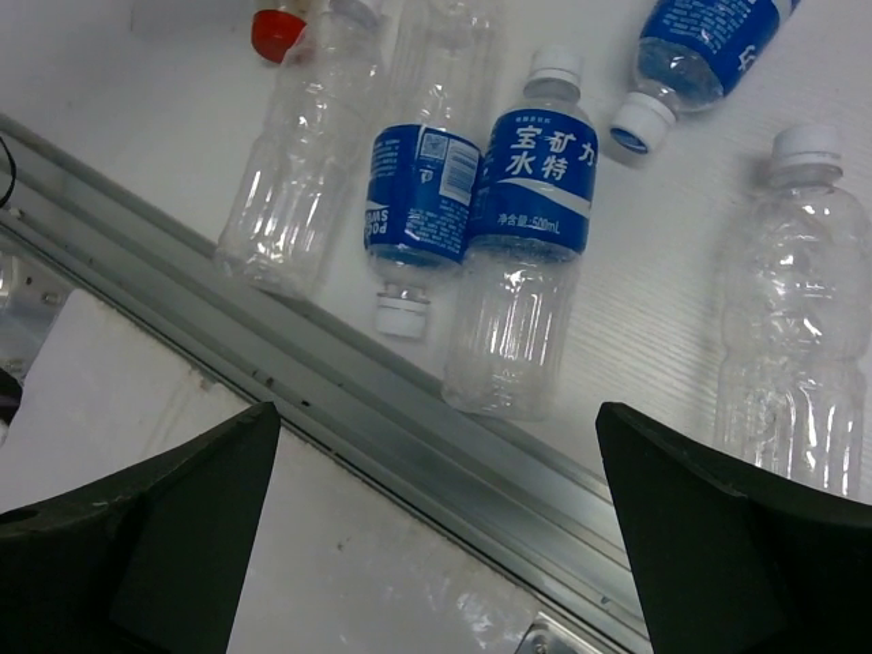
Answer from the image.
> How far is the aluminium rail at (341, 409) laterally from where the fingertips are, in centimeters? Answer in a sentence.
Measured sideways from the fingers, the position of the aluminium rail at (341, 409) is 6.4 centimetres to the left.
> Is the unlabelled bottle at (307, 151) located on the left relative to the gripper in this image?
yes
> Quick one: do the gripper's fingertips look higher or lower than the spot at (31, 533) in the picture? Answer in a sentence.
The gripper's fingertips are higher in the picture.
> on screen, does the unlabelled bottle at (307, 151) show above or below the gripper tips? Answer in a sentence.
The unlabelled bottle at (307, 151) appears above the gripper tips in the picture.
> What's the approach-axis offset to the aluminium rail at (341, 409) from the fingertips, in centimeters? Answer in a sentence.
Along where the gripper points, the separation between its tips and the aluminium rail at (341, 409) is 11.7 centimetres.
